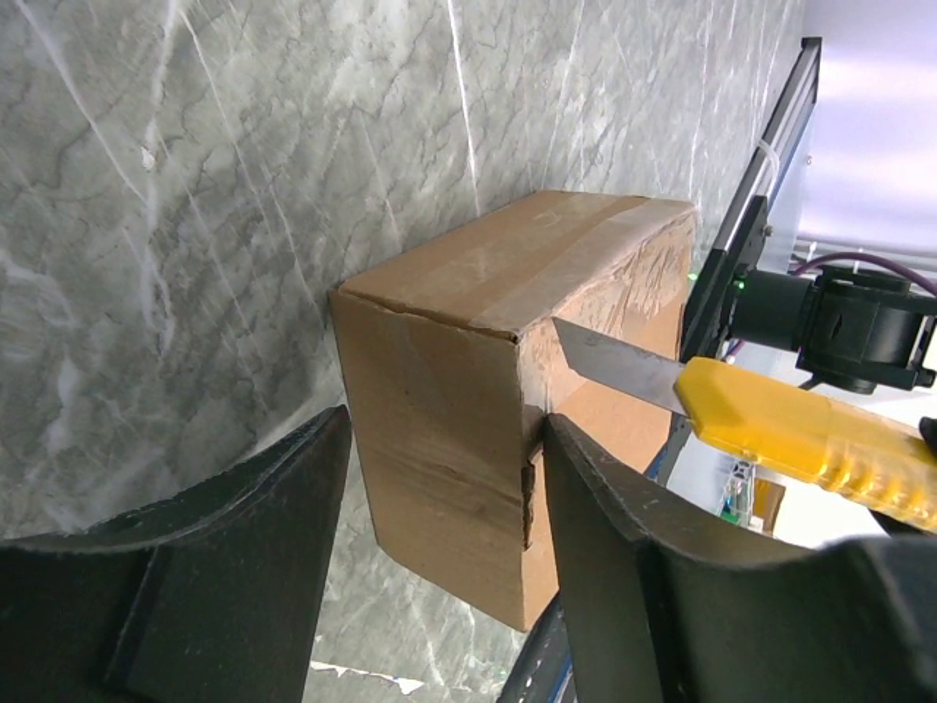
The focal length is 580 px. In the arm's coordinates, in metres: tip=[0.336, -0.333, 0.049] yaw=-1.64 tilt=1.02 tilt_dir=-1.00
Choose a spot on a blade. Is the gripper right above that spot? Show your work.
Blade: pixel (617, 365)
Spot straight below the gripper: (443, 423)
Gap right in the picture ≈ 0.008 m
Gap up in the picture ≈ 0.024 m
Picture right, in the arm's axes = (cos(yaw), sin(yaw)) = (cos(-1.64), sin(-1.64)) = (-0.069, -0.998)
Picture up, in the arm's axes = (-sin(yaw), cos(yaw)) = (0.998, -0.069)
Move = gap right * picture right + gap up * picture up = 0.008 * (-0.069, -0.998) + 0.024 * (0.998, -0.069) = (0.023, -0.010) m
Target = tip + move = (0.336, -0.333) + (0.023, -0.010) = (0.359, -0.343) m
Length of the move = sqrt(0.023^2 + (-0.010)^2) = 0.025 m
Lined up (within 0.02 m)? 0.025 >= 0.02, so no
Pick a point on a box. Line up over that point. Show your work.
Box: pixel (454, 365)
Spot straight below the gripper: (443, 423)
Gap right in the picture ≈ -0.005 m
Gap up in the picture ≈ 0.020 m
Picture right, in the arm's axes = (cos(yaw), sin(yaw)) = (cos(-1.64), sin(-1.64)) = (-0.069, -0.998)
Picture up, in the arm's axes = (-sin(yaw), cos(yaw)) = (0.998, -0.069)
Move = gap right * picture right + gap up * picture up = -0.005 * (-0.069, -0.998) + 0.020 * (0.998, -0.069) = (0.020, 0.004) m
Target = tip + move = (0.336, -0.333) + (0.020, 0.004) = (0.356, -0.329) m
Length of the move = sqrt(0.020^2 + 0.004^2) = 0.02040 m
Lined up already (within 0.02 m)? 0.02040 >= 0.02, so no
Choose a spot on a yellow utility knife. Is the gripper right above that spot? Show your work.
Yellow utility knife: pixel (817, 440)
Spot straight below the gripper: (443, 423)
Gap right in the picture ≈ 0.011 m
Gap up in the picture ≈ 0.018 m (measured parallel to the ground, though from here the point appears below the landing spot)
Picture right, in the arm's axes = (cos(yaw), sin(yaw)) = (cos(-1.64), sin(-1.64)) = (-0.069, -0.998)
Picture up, in the arm's axes = (-sin(yaw), cos(yaw)) = (0.998, -0.069)
Move = gap right * picture right + gap up * picture up = 0.011 * (-0.069, -0.998) + 0.018 * (0.998, -0.069) = (0.017, -0.012) m
Target = tip + move = (0.336, -0.333) + (0.017, -0.012) = (0.353, -0.345) m
Length of the move = sqrt(0.017^2 + (-0.012)^2) = 0.021 m
Lined up (within 0.02 m)? 0.021 >= 0.02, so no
